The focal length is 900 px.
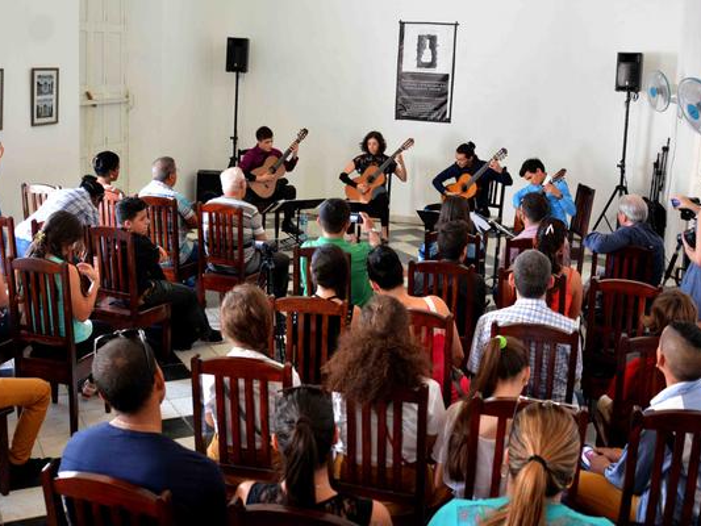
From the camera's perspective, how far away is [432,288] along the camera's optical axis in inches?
187

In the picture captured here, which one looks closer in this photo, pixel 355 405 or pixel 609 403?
pixel 355 405

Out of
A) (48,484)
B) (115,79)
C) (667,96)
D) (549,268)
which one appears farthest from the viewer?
(115,79)

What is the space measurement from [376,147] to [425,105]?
143 cm

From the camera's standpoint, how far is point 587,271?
865 cm

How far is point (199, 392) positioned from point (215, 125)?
27.6 feet

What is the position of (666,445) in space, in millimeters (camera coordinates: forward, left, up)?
(2738, -966, -557)

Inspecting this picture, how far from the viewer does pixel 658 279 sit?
5511 millimetres

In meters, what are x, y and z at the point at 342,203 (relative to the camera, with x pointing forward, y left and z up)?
(5.06, 0.04, 0.34)

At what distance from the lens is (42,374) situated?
435cm

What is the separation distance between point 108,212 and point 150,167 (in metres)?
3.86

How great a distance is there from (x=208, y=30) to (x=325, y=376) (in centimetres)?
799

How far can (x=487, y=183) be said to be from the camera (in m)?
8.99

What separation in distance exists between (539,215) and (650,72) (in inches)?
185

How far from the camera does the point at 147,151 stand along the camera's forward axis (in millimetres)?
9984

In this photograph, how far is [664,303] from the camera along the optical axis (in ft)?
11.8

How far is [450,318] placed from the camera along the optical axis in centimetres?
354

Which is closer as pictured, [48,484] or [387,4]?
[48,484]

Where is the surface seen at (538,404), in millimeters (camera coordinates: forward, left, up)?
(2190, -460, -346)

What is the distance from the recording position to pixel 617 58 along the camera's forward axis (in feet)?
31.8

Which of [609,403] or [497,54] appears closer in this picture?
[609,403]

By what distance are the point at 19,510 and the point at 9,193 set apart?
4319mm

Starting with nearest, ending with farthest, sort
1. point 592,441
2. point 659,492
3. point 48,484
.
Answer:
point 48,484 < point 659,492 < point 592,441
